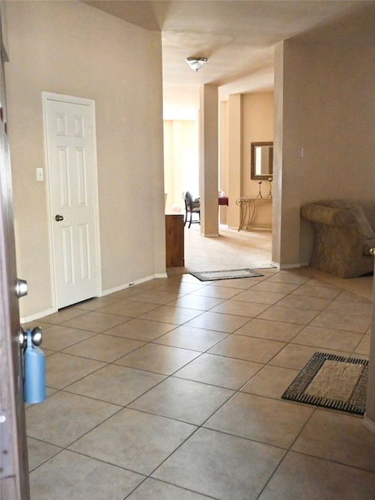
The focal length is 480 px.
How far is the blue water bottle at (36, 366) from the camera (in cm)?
102.1
